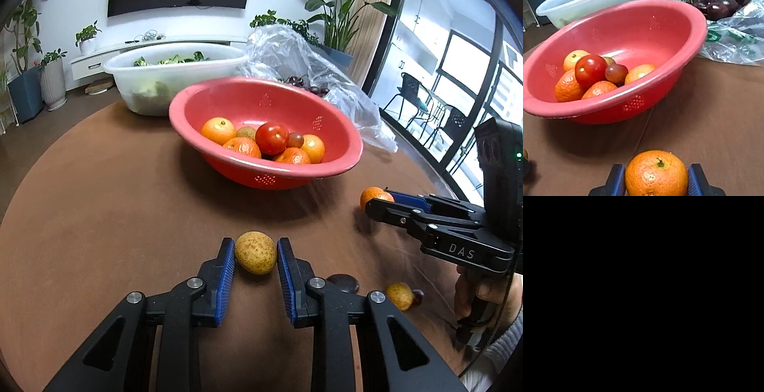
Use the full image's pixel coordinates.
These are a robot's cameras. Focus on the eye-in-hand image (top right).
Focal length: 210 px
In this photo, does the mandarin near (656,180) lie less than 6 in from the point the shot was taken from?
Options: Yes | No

Yes

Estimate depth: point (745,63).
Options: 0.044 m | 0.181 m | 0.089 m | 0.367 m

0.181 m

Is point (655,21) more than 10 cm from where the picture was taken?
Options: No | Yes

Yes

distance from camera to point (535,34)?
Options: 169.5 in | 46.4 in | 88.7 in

88.7 in

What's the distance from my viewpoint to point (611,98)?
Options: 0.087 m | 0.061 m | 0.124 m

0.124 m

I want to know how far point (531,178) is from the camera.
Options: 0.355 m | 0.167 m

0.167 m

